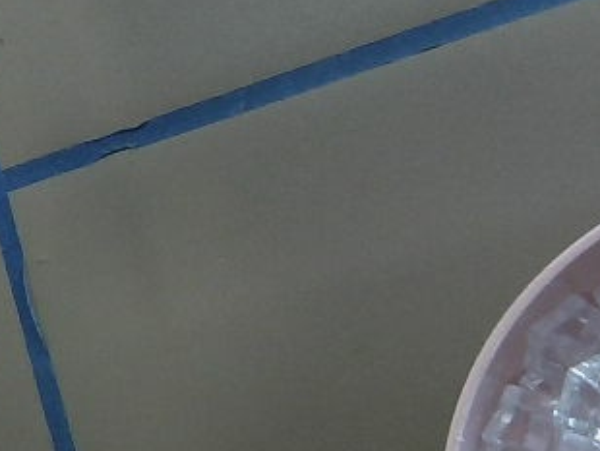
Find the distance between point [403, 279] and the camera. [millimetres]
The depth is 357 millimetres.
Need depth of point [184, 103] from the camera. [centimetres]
That's 37.6 centimetres.
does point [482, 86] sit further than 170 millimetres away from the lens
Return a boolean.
true
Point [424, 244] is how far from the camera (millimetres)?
Maybe 356 millimetres.
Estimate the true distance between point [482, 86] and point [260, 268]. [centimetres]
roughly 11.3 centimetres
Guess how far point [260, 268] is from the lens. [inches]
The camera is 14.5 inches from point [260, 268].
